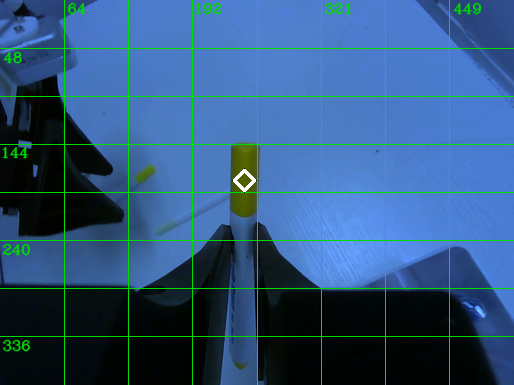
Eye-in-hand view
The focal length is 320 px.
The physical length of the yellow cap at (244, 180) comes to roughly 3 cm.
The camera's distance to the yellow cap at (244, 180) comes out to 13 cm.
